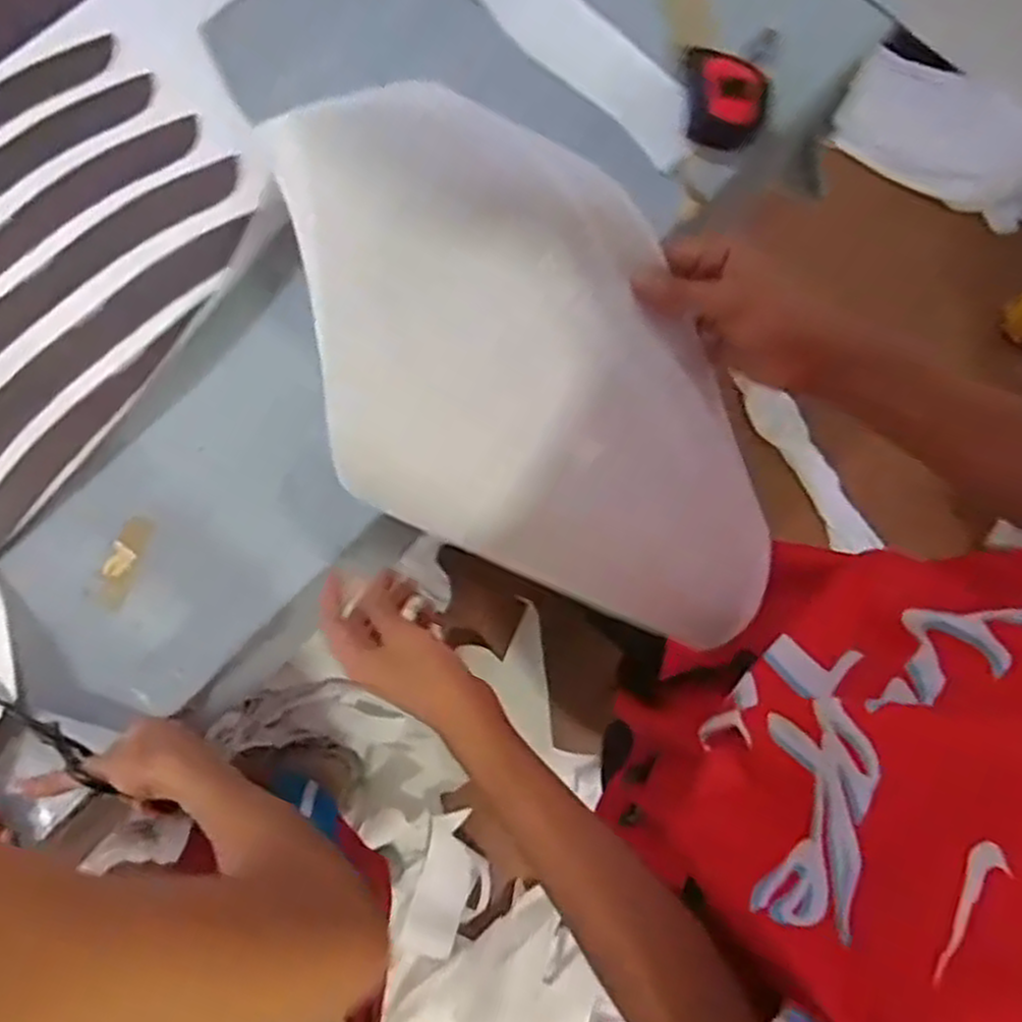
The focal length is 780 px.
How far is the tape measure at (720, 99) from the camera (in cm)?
79.7
